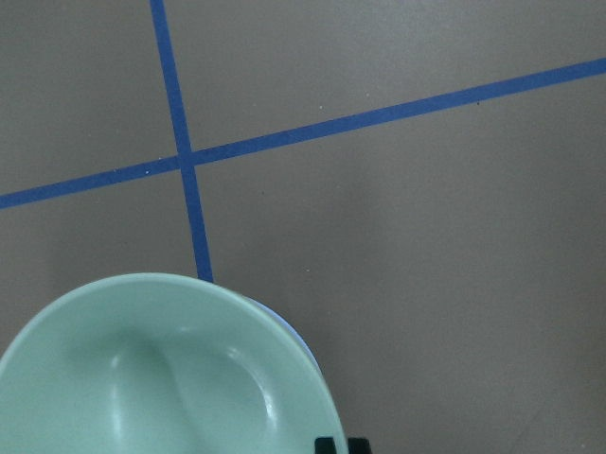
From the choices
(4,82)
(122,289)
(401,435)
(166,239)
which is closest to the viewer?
(122,289)

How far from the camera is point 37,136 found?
31.1 centimetres

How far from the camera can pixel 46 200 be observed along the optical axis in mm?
306

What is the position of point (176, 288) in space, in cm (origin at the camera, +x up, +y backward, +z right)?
(-2.7, -18.4, -5.3)

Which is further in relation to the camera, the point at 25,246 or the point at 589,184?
the point at 25,246

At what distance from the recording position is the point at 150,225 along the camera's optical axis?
0.297 metres

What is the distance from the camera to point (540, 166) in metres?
0.277

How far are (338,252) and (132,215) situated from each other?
0.469 feet

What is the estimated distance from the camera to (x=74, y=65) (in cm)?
31.3

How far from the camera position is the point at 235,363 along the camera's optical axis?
0.213 m

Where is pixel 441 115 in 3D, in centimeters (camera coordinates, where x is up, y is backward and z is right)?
(7.2, -28.6, 9.1)

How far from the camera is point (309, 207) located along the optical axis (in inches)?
11.33

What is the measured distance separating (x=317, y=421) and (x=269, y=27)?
251 mm

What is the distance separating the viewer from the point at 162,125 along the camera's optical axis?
303 mm

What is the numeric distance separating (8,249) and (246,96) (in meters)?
0.198

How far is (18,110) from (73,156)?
5.7 centimetres

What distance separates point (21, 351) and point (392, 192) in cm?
21.5

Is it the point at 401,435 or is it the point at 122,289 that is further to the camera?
the point at 401,435

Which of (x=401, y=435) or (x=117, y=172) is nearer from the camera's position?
(x=401, y=435)

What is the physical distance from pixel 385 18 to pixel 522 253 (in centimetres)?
17.8

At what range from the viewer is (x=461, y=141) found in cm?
28.3

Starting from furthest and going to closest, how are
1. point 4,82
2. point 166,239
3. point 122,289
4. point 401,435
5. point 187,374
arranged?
point 4,82 > point 166,239 > point 401,435 > point 187,374 > point 122,289

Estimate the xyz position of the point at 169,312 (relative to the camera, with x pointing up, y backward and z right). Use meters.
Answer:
(-0.039, -0.194, -0.060)
